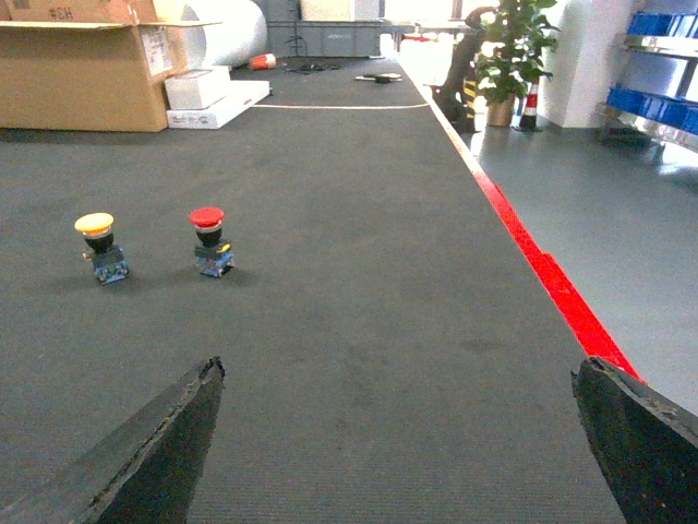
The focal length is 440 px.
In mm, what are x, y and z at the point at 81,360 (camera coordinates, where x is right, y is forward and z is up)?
(-260, 410, -84)

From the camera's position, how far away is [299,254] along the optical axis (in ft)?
1.95

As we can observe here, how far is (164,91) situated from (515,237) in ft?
3.24

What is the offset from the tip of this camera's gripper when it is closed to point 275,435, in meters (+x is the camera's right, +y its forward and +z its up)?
(-0.073, 0.242, -0.105)

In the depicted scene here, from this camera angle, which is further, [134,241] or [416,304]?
[134,241]

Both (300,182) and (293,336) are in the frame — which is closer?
(293,336)

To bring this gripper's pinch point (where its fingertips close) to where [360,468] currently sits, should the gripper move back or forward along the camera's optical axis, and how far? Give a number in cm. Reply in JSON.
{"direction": "forward", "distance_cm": 21.9}

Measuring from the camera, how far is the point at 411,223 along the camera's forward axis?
2.271 feet

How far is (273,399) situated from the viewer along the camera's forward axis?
0.37 meters

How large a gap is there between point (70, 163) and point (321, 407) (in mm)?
877

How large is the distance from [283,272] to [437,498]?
329mm

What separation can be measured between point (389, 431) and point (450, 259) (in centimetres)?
30.2

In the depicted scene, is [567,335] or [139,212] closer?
[567,335]

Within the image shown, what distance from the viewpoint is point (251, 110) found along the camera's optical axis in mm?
1384

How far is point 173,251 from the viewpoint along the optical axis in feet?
1.94

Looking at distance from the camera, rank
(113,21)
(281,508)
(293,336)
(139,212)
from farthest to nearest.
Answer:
1. (113,21)
2. (139,212)
3. (293,336)
4. (281,508)

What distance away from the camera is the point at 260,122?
1242 millimetres

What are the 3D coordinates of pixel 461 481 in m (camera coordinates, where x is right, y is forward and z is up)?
(0.075, 0.313, -0.151)

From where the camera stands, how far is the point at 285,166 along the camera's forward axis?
925 mm

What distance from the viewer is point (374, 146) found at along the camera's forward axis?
104.8 centimetres

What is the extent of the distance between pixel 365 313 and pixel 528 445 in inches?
8.19

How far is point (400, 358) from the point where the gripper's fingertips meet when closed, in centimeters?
32.5

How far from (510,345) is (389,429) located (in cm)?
16.4

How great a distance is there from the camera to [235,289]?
0.51 meters

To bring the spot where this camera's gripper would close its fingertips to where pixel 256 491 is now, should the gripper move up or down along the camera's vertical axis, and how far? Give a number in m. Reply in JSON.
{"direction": "down", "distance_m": 0.131}

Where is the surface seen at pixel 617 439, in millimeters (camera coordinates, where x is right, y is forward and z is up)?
(51, 85, -33)

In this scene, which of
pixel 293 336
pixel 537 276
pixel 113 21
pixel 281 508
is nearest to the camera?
pixel 281 508
